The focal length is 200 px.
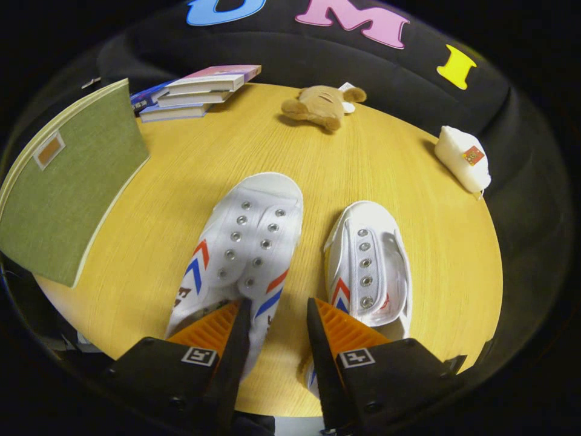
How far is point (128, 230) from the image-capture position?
0.20 metres

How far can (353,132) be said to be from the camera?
1.240ft

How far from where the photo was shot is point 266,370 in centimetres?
13.7

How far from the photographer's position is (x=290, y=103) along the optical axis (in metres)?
0.31

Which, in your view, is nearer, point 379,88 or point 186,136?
point 186,136

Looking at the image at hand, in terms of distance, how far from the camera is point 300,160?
299 mm

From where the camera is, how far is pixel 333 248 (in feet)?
0.60

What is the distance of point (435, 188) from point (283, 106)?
13.78 inches

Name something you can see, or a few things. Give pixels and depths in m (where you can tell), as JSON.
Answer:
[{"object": "green fabric-covered storage box", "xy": [68, 188]}, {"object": "white soft pouch", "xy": [463, 158]}, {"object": "brown plush toy", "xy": [322, 104], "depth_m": 0.323}]

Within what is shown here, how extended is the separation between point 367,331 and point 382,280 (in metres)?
0.06

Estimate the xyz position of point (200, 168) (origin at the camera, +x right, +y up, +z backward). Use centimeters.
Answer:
(-13.6, 8.8, -27.0)

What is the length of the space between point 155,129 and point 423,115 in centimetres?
83.8

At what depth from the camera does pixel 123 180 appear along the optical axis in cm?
22.2

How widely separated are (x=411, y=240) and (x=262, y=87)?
619 millimetres

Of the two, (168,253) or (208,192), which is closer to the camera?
(168,253)

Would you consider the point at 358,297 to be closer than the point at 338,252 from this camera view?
Yes

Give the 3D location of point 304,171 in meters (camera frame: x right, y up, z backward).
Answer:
(0.021, 0.080, -0.286)

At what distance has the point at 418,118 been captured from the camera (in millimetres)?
538
